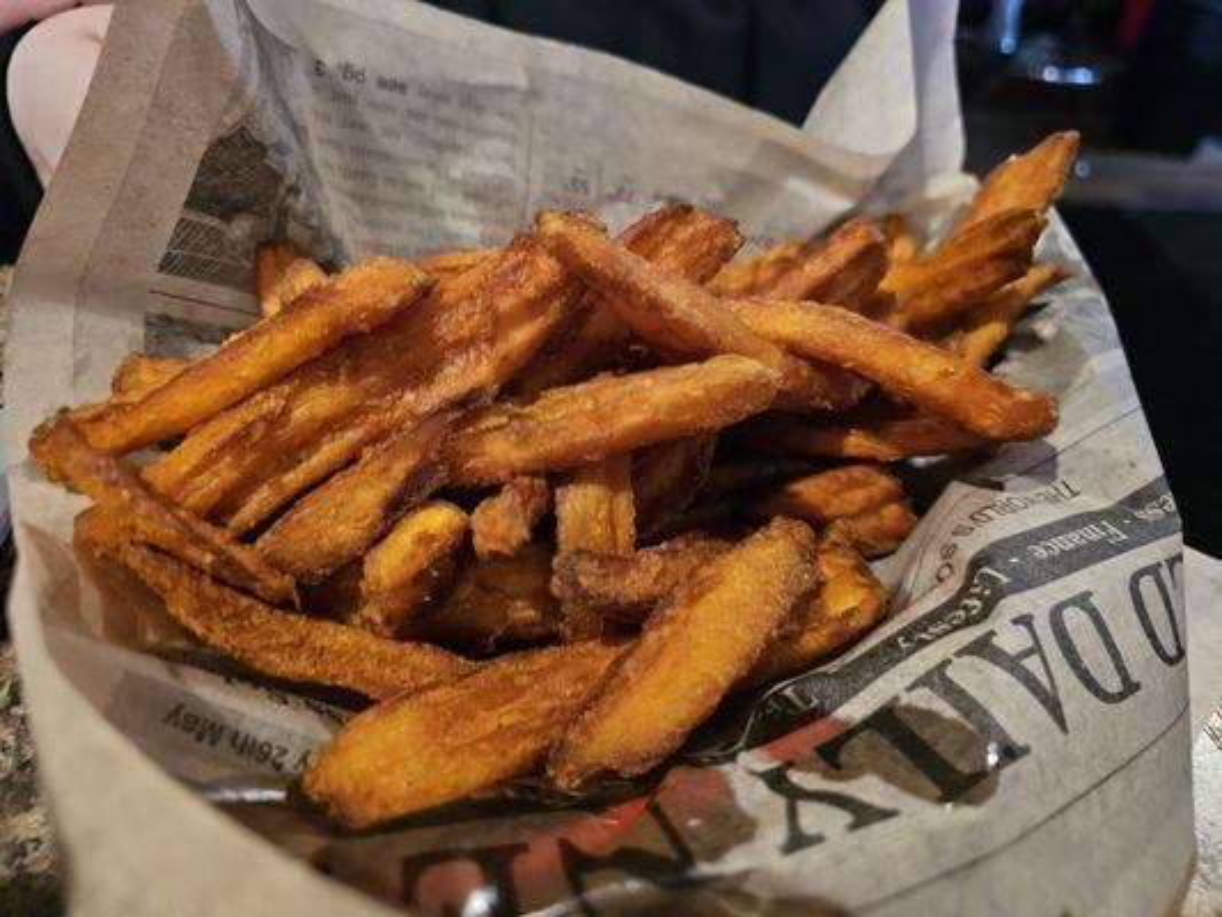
Could you tell me how long the pile of fries is in the real world? Tell me briefly.
Lengthwise, the pile of fries comes in at around 191 millimeters.
I'd like to know the width of the golden brown fry @ (287, 636). Tell me briefly.
The width across the golden brown fry @ (287, 636) works out to 11 millimeters.
For the log: distance between the golden brown fry @ (287, 636) and the pile of fries @ (555, 473)? Tell me briefly.
Going straight from the golden brown fry @ (287, 636) to the pile of fries @ (555, 473) covers 58 millimeters.
please estimate depth for the golden brown fry @ (287, 636)
Tell me briefly.
The golden brown fry @ (287, 636) appears at a camera distance of 304 millimeters.
